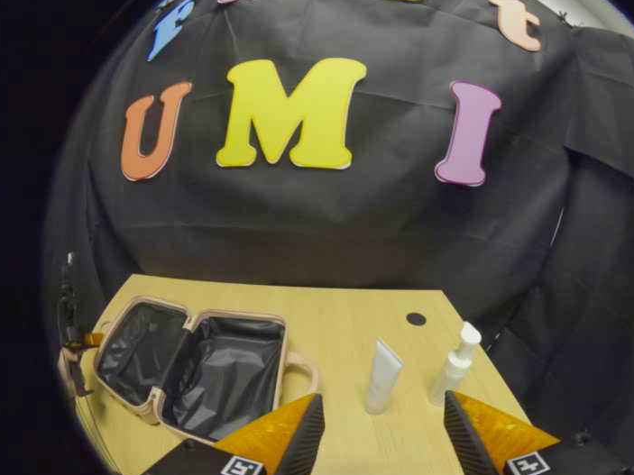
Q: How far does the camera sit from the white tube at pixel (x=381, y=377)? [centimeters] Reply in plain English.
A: The range from the camera to the white tube at pixel (x=381, y=377) is 39.8 cm.
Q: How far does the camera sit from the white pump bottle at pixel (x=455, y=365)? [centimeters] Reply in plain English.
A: The range from the camera to the white pump bottle at pixel (x=455, y=365) is 40.3 cm.
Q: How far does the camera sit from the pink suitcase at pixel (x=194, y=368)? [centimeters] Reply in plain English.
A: The range from the camera to the pink suitcase at pixel (x=194, y=368) is 48.5 cm.
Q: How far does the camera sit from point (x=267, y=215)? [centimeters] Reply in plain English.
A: The range from the camera to point (x=267, y=215) is 78.3 cm.
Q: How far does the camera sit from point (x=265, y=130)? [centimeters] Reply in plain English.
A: The range from the camera to point (x=265, y=130) is 69.9 cm.
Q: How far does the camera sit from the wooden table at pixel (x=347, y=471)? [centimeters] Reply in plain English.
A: The range from the camera to the wooden table at pixel (x=347, y=471) is 31.6 cm.
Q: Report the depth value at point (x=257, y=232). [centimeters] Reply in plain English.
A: The distance between the lens and point (x=257, y=232) is 80.2 cm.
